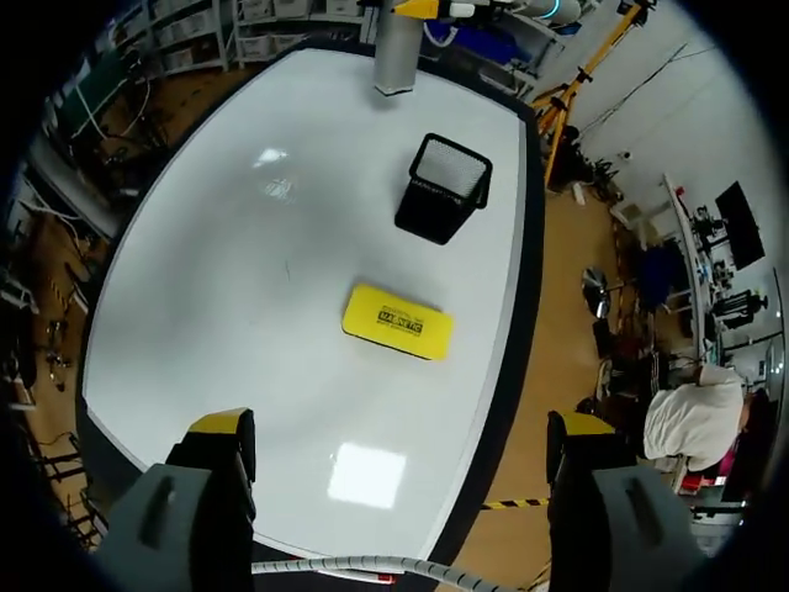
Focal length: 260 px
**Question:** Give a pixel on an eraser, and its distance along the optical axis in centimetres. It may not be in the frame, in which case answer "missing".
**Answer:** (x=395, y=321), 25.6 cm

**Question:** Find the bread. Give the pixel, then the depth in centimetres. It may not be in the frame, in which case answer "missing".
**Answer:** missing

